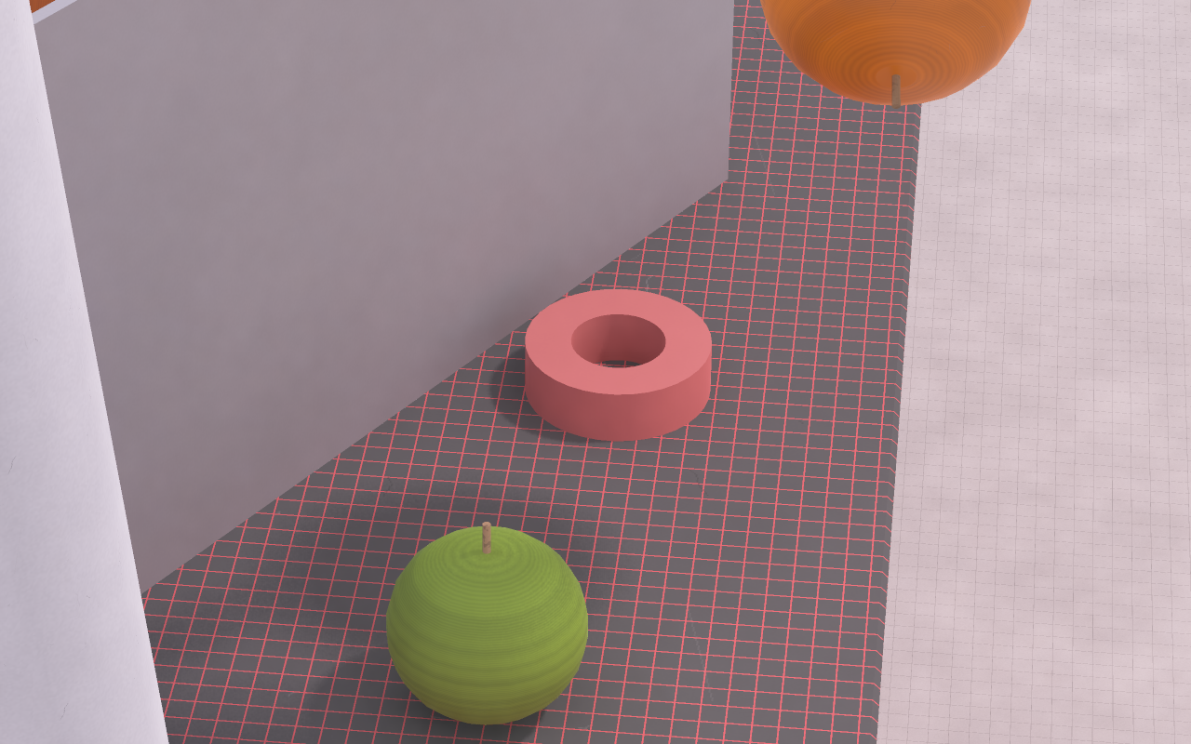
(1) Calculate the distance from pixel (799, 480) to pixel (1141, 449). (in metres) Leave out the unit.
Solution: 1.18
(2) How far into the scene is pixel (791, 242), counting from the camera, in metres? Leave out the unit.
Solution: 1.48
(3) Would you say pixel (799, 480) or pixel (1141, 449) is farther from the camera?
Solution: pixel (1141, 449)
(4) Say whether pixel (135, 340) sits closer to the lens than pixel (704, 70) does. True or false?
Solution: true
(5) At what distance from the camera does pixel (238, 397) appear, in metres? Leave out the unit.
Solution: 1.31
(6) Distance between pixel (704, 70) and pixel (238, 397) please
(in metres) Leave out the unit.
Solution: 0.25
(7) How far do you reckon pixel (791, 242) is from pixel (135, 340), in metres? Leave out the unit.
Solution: 0.31
